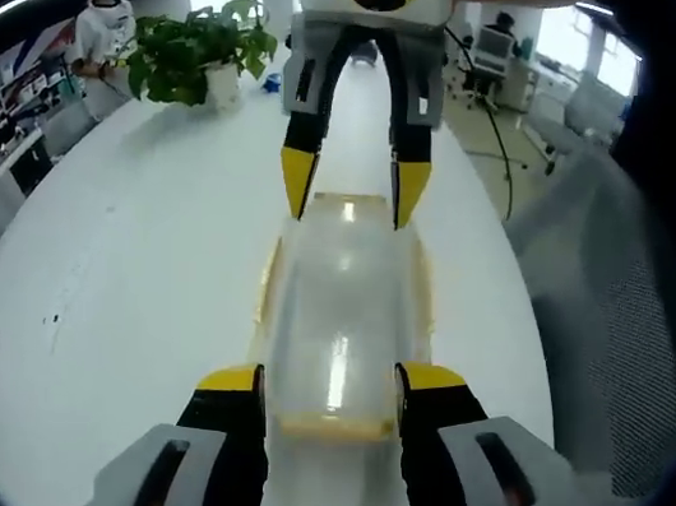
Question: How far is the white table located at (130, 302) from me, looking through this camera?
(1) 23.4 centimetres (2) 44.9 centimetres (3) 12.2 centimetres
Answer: 1

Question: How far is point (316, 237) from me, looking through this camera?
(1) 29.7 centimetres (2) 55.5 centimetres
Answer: 1

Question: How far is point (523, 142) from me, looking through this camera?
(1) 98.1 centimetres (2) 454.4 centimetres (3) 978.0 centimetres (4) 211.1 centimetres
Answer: 4

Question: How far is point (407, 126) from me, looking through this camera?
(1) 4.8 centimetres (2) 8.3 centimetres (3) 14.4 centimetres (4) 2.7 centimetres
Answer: 3

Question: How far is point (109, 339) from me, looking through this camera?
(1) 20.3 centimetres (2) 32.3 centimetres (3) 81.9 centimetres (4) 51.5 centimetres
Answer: 1

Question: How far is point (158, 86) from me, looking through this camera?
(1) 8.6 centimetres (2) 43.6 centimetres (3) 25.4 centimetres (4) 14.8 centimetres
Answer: 2

